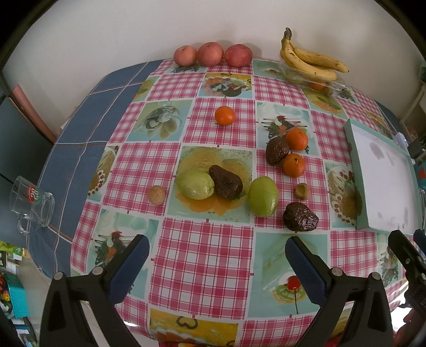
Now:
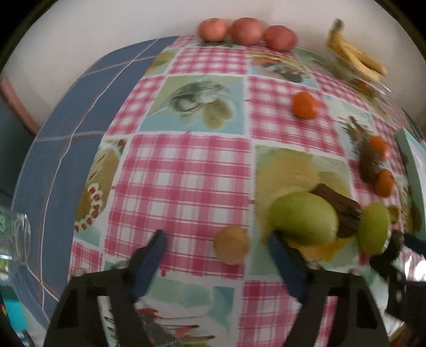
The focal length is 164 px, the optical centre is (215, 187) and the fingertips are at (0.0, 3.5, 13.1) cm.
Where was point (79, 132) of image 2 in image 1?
[91, 140]
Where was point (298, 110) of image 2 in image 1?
[218, 120]
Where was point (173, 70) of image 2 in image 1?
[150, 97]
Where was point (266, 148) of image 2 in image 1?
[189, 147]
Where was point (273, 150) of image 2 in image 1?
[192, 148]
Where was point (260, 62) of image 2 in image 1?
[210, 84]
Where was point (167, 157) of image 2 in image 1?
[138, 155]
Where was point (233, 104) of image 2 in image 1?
[179, 121]
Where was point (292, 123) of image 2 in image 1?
[214, 129]
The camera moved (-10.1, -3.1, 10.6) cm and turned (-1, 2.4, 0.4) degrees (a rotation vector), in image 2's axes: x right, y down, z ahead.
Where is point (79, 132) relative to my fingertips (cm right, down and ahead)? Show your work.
Same point in image 1: (91, 140)
Lens distortion: too large to triangulate
Estimated depth ≈ 16.4 cm
Right of the camera ≈ -19.5 cm
Down from the camera ≈ -7.9 cm
From the fingertips = (right, down, depth) - fingertips = (-19.5, -7.9, 16.4) - (0.0, 3.5, 13.1) = (-19.5, -11.4, 3.3) cm
Is that point where the fingertips would close? no
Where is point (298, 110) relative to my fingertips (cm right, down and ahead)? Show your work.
Same point in image 1: (218, 120)
Lens distortion: too large to triangulate
Estimated depth ≈ 15.1 cm
Right of the camera ≈ 9.2 cm
Down from the camera ≈ -8.6 cm
From the fingertips = (right, down, depth) - fingertips = (9.2, -8.6, 15.1) - (0.0, 3.5, 13.1) = (9.2, -12.1, 2.0) cm
Is that point where the fingertips would close? no
